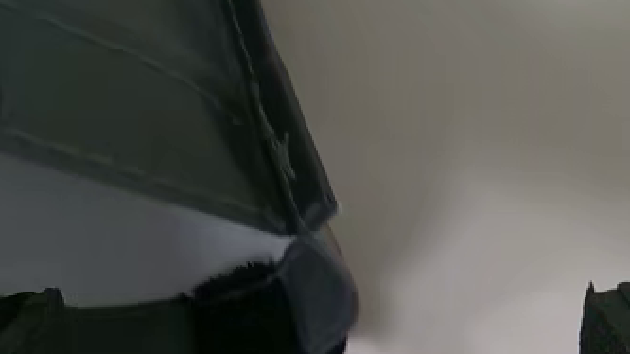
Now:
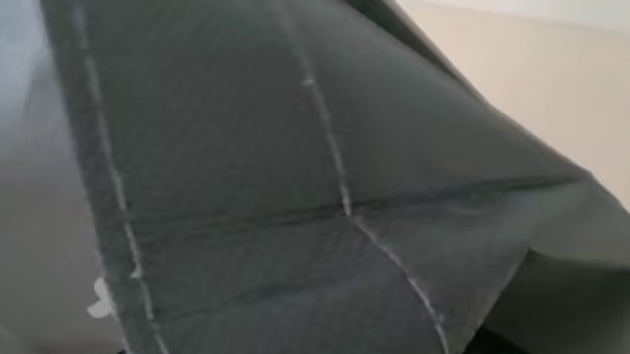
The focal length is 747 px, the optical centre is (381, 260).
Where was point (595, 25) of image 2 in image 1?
out of view
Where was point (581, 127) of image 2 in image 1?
out of view
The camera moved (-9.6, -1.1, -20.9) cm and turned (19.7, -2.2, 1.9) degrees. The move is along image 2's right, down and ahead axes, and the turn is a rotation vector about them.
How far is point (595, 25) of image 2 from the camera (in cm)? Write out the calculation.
Match in image 1: out of view, so can't triangulate
Depth ≈ 50.1 cm
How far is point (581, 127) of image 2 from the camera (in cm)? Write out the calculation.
Match in image 1: out of view, so can't triangulate
Depth ≈ 47.7 cm
